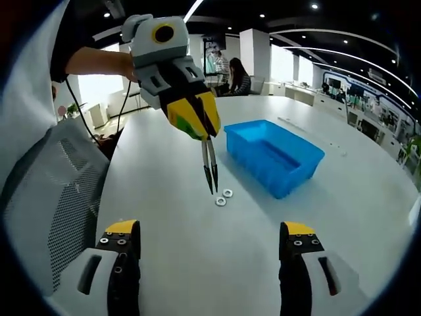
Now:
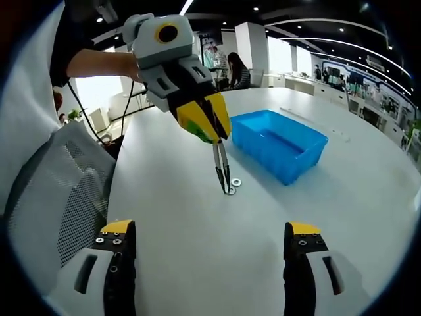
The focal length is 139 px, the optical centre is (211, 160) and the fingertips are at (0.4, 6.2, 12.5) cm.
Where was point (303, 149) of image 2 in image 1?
[299, 162]
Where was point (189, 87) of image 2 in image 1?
[181, 85]
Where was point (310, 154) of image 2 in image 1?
[305, 167]
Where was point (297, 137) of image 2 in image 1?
[293, 150]
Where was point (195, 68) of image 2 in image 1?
[188, 69]
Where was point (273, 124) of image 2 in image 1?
[269, 134]
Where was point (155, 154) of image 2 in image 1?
[149, 155]
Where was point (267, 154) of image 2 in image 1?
[261, 166]
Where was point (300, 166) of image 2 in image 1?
[295, 179]
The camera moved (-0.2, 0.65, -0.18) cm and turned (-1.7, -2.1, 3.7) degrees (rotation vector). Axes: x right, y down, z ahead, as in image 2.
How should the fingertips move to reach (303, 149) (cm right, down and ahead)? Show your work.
Same point in image 1: (299, 162)
Lens distortion: too large to triangulate
Estimated depth: about 23.4 cm
Right of the camera: about 18.5 cm
Down from the camera: about -2.3 cm
Offset = (right, down, depth) - fingertips = (18.5, -2.3, 23.4) - (0.4, 6.2, 12.5) = (18.1, -8.5, 10.9) cm
Would closing now pinch that exact spot? no
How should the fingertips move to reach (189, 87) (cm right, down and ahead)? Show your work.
Same point in image 1: (181, 85)
Lens distortion: too large to triangulate
Estimated depth: about 14.3 cm
Right of the camera: about -2.5 cm
Down from the camera: about -8.5 cm
Offset = (right, down, depth) - fingertips = (-2.5, -8.5, 14.3) - (0.4, 6.2, 12.5) = (-2.9, -14.7, 1.8) cm
Would closing now pinch that exact spot? no
